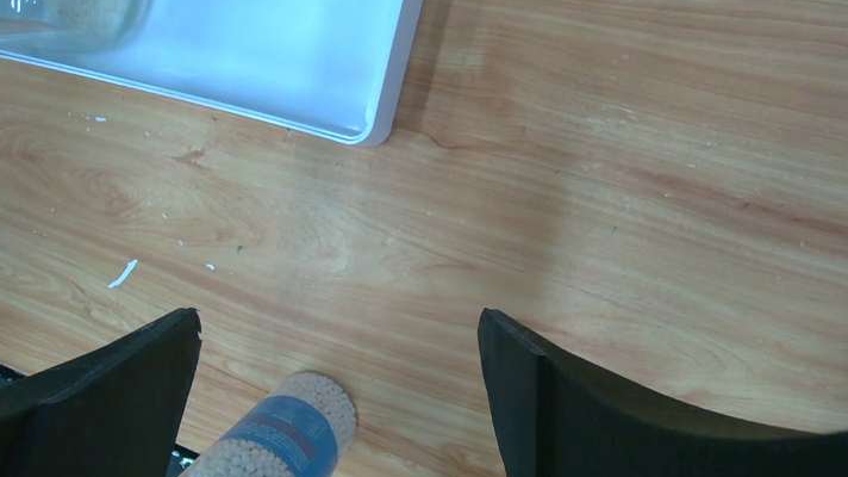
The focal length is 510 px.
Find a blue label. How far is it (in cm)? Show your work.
Location: (282, 425)
Endpoints: (253, 410), (330, 474)
Size in the image = √((330 - 253)² + (474 - 410)²) = 100 px
Actual size ≈ 5.2 cm
Depth = focal length · actual size / size in the image = 510 · 5.2 / 100 = 26.5 cm
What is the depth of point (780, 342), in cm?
24.9
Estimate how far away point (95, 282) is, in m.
0.367
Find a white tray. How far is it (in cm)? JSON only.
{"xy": [275, 47], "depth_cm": 29.7}
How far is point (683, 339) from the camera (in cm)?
26.1
